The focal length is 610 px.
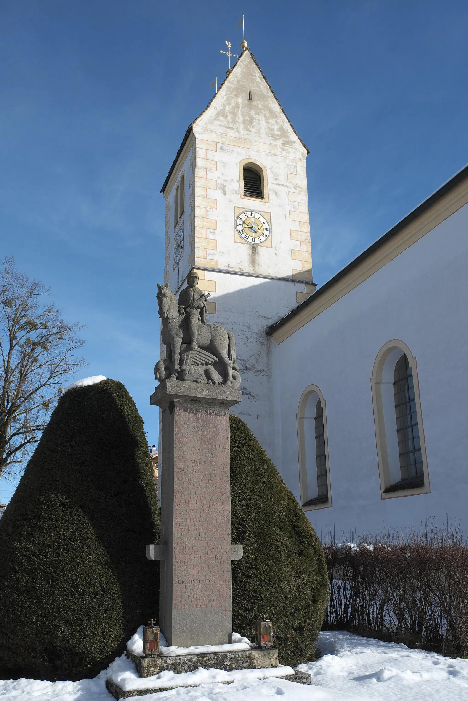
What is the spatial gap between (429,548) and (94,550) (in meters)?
4.24

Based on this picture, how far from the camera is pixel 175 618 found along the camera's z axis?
6.30 m

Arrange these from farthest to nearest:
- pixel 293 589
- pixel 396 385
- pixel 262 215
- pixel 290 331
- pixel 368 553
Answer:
1. pixel 262 215
2. pixel 290 331
3. pixel 396 385
4. pixel 368 553
5. pixel 293 589

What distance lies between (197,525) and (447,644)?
3.35 meters

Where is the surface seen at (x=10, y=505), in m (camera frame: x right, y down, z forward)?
(-2.52, 1.75, 6.83)

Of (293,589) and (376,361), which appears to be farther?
(376,361)

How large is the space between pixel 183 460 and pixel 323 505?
964cm

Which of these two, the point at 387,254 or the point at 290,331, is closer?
the point at 387,254

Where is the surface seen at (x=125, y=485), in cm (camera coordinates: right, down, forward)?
(-127, 159, 712)

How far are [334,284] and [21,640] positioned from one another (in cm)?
1199

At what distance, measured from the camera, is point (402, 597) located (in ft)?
26.0

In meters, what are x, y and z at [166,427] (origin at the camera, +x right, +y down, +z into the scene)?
(-0.81, 0.92, 7.30)

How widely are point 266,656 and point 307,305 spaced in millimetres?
12214

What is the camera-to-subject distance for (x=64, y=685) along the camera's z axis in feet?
18.8

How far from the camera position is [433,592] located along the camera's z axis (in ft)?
24.5

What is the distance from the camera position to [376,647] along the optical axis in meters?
7.21

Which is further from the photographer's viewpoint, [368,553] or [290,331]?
[290,331]

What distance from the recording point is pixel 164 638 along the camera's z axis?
20.9 feet

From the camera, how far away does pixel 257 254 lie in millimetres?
21609

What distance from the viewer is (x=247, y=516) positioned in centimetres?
741

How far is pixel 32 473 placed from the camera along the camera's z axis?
22.7 ft

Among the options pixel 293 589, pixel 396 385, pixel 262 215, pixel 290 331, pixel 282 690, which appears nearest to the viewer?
pixel 282 690

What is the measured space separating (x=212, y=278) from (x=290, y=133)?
26.6ft
